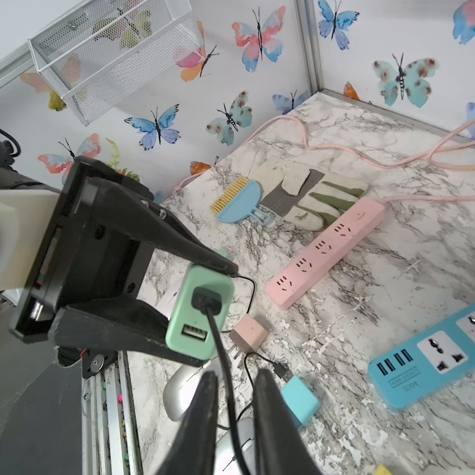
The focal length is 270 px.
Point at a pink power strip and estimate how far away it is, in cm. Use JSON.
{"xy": [359, 220], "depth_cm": 42.8}
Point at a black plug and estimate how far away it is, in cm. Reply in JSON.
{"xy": [206, 301], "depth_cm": 12.4}
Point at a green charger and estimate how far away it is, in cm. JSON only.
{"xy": [188, 335], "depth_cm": 12.5}
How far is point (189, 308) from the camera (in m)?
0.125
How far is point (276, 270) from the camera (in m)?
0.470
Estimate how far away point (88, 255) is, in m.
0.134
